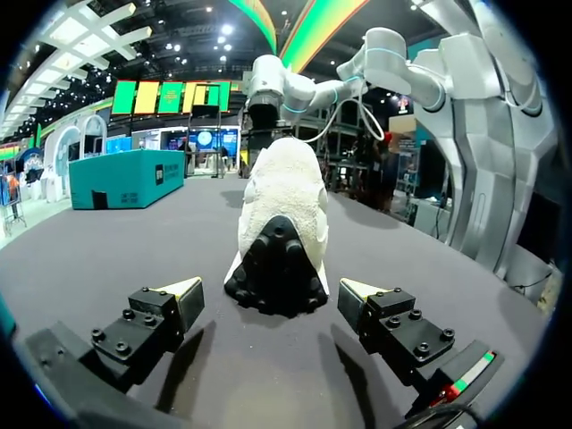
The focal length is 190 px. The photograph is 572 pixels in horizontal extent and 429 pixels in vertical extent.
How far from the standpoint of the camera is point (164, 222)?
11.67 inches

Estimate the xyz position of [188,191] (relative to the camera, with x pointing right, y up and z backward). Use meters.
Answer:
(-0.305, 0.074, -0.574)

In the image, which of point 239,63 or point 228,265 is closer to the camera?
point 228,265

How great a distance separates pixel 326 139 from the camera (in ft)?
7.87

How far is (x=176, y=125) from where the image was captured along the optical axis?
436.5 cm

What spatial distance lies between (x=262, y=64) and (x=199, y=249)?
1.737 feet

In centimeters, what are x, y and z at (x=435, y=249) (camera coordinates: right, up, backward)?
(27.7, -6.4, -24.8)

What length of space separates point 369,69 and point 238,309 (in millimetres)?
563

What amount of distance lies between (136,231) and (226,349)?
256mm

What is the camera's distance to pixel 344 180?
9.728ft

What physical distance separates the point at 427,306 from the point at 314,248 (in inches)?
5.47

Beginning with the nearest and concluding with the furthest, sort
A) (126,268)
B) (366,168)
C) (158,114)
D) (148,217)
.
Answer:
(126,268), (148,217), (366,168), (158,114)

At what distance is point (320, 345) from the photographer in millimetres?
103

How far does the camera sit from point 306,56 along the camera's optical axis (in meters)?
3.67

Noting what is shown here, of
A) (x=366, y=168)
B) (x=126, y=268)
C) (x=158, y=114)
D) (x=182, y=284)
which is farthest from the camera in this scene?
(x=158, y=114)

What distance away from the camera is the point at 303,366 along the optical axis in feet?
0.28

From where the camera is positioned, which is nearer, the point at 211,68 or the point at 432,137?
the point at 432,137

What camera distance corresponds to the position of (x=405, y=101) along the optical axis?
3.47m

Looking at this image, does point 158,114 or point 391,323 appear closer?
point 391,323

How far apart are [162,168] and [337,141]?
2497 mm

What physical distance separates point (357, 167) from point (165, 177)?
267.8cm

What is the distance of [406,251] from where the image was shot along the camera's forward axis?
0.805 feet

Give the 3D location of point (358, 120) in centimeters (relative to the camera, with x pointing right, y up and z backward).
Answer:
(114.6, 136.6, -234.2)
